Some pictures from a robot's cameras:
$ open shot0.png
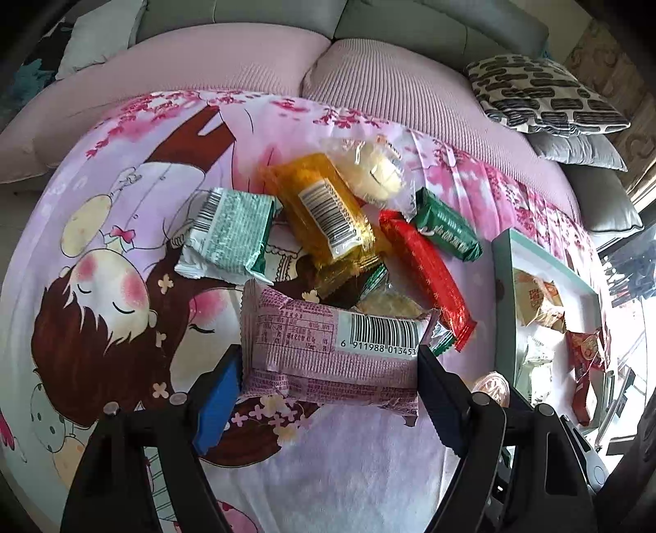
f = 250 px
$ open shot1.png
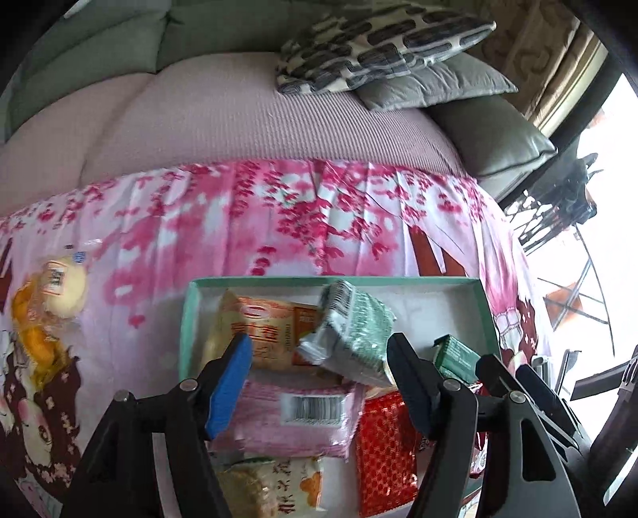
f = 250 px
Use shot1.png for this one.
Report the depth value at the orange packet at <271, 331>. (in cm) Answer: 15.5
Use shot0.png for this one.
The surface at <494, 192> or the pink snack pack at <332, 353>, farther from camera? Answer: surface at <494, 192>
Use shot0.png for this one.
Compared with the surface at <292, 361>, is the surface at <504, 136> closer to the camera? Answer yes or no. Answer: no
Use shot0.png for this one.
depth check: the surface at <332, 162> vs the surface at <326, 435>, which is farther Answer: surface at <332, 162>
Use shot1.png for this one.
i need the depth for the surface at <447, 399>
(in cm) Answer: 6.8
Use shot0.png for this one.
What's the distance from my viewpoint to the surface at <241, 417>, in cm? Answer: 13.8
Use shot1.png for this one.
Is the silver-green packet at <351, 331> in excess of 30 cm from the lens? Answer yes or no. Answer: no
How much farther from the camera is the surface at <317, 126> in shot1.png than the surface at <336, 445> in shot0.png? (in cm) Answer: 17.4
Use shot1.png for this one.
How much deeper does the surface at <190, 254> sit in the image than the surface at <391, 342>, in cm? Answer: 8.9
